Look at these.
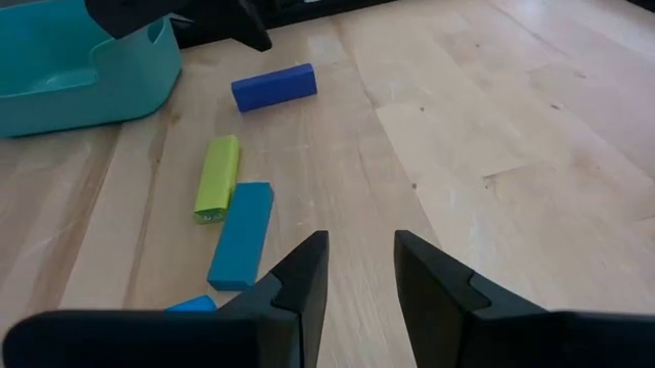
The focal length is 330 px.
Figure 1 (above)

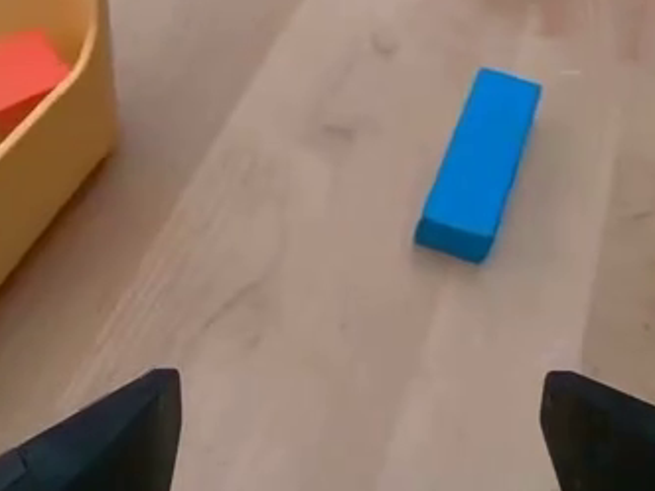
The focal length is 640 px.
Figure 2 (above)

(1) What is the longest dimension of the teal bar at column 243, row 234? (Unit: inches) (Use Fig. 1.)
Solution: About 2.9 in.
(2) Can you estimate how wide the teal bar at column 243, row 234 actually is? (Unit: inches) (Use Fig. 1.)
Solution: About 1.1 in across.
